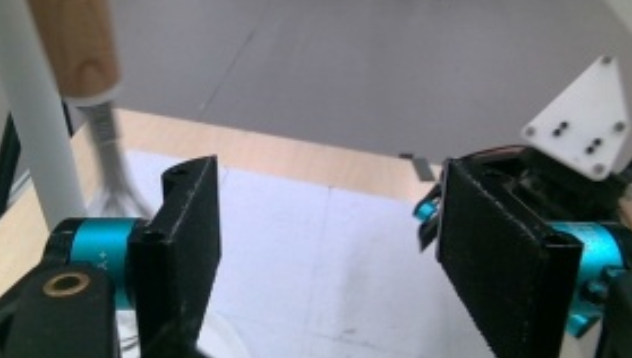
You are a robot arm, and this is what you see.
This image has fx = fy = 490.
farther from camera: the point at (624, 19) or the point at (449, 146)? The point at (624, 19)
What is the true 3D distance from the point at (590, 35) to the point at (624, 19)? About 0.46m
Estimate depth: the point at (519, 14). About 2.91m
